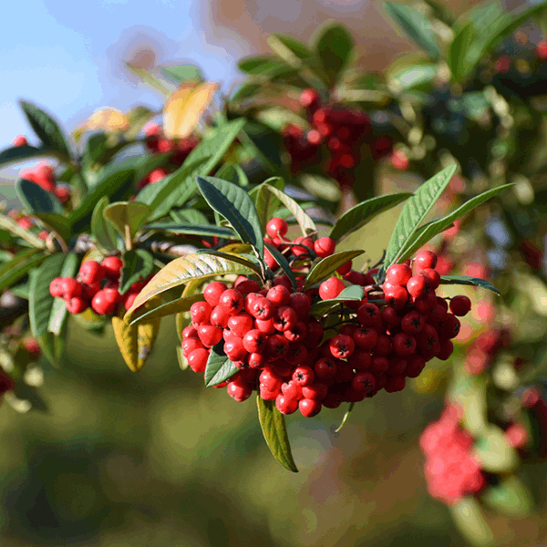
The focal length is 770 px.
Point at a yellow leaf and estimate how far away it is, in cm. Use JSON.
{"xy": [136, 337], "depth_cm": 30.3}
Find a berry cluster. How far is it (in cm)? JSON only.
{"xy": [346, 344], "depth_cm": 24.6}
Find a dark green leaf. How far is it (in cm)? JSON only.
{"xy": [416, 213], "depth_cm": 27.2}
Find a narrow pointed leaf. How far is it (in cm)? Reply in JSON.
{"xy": [275, 433], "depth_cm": 27.1}
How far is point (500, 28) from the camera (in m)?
0.439
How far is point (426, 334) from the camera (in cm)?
25.6
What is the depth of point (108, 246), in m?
0.325
